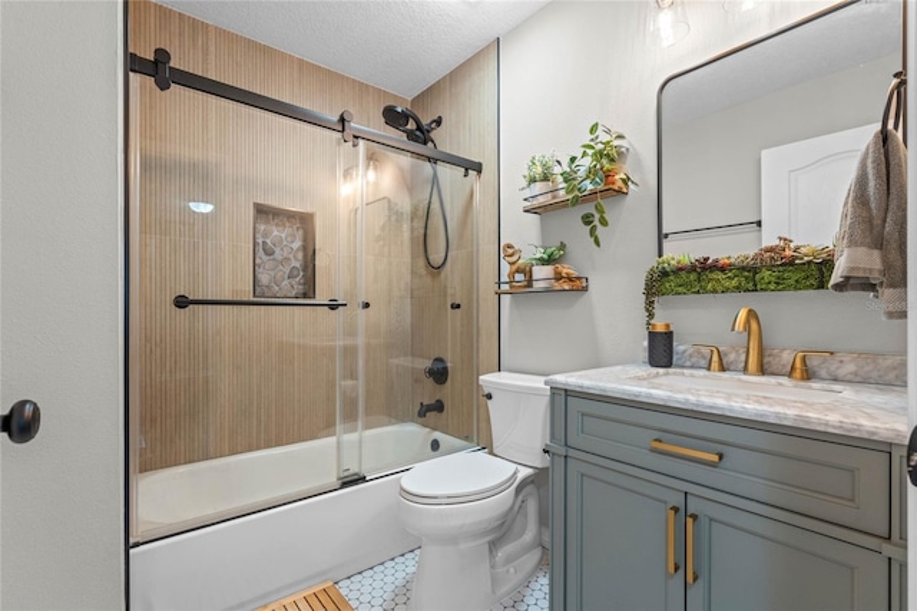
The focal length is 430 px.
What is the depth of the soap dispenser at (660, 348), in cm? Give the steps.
Edge pixels: (661, 322), (661, 368)
Physical span ≈ 16.1 cm
Apparent span = 368 - 322 = 46 px
Depth = focal length * physical span / apparent span = 430 * 16.1 / 46 = 150.5 cm
